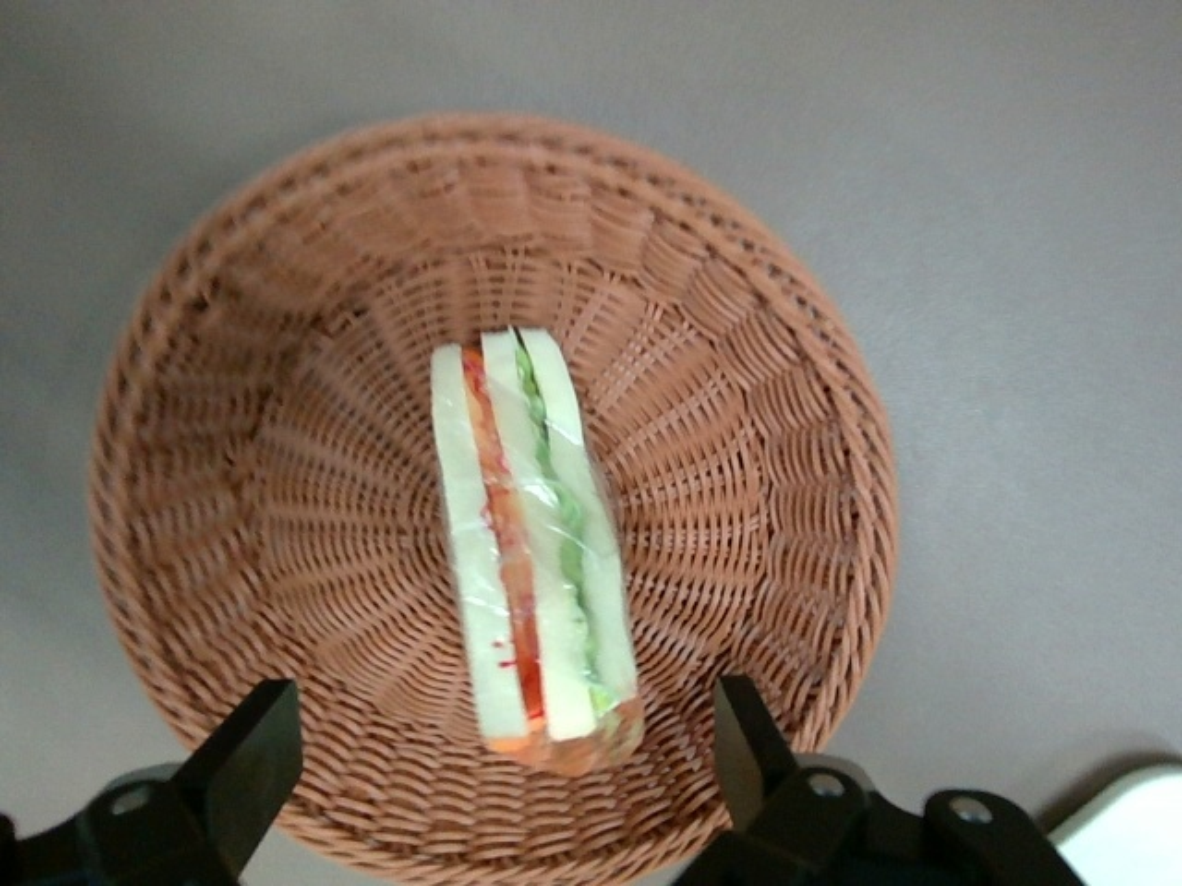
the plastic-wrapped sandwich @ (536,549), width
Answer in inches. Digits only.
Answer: 2.0
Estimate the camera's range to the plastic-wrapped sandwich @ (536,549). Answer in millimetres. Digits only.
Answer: 217
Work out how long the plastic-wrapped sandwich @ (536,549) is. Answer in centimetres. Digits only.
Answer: 15.3
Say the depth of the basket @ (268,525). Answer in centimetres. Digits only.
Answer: 30.3
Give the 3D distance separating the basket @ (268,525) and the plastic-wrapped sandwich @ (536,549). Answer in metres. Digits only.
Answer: 0.148
